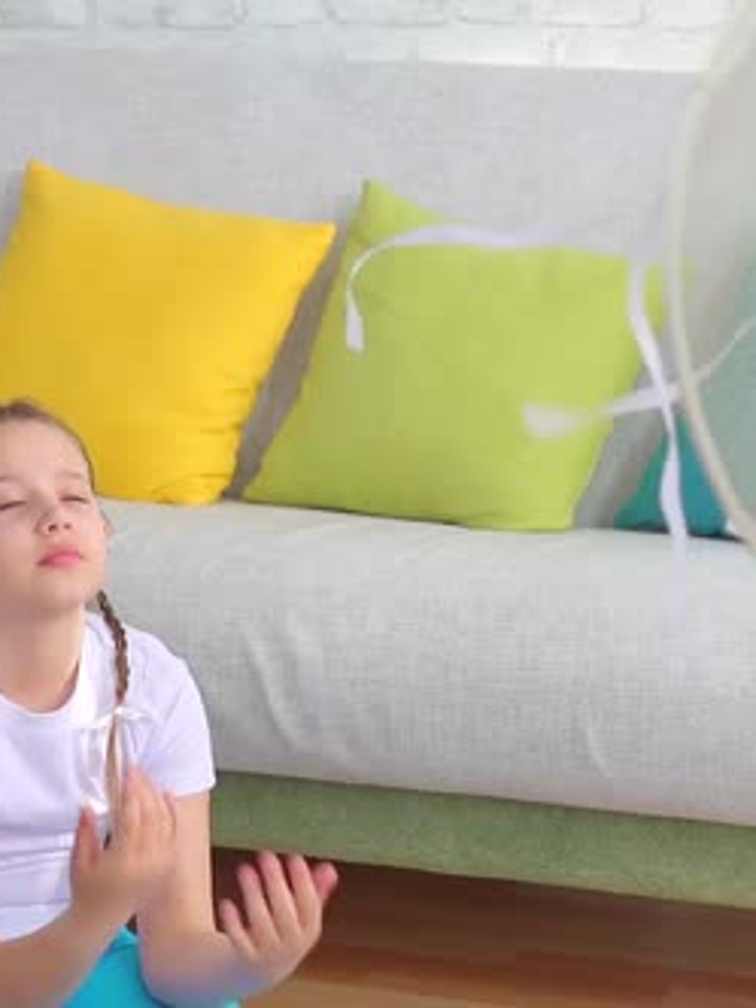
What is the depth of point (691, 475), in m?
2.844
